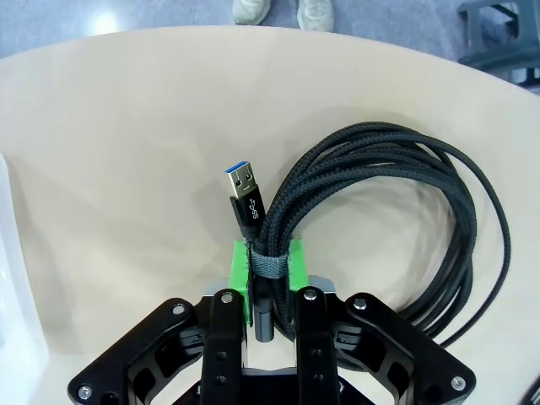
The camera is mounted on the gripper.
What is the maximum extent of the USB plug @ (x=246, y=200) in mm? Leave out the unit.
35
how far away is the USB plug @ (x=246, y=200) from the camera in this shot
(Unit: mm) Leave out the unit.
139
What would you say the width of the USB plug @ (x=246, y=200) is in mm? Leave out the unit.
14
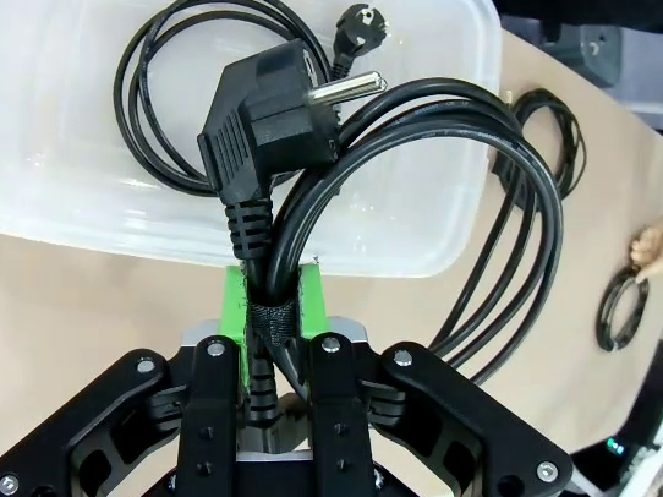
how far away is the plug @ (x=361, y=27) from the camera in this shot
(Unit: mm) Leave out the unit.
303
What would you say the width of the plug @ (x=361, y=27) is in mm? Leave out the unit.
30
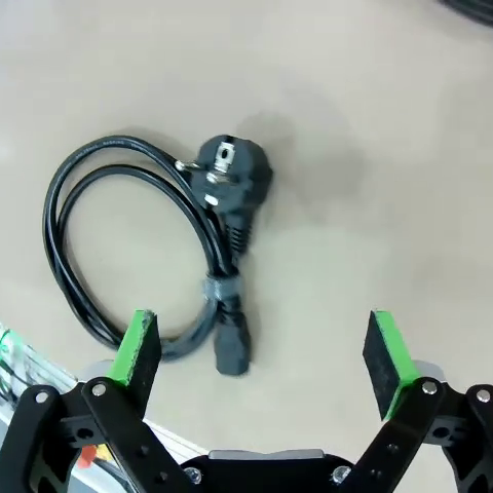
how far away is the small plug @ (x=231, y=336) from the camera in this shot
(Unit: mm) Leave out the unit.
215
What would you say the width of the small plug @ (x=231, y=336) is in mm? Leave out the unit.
21
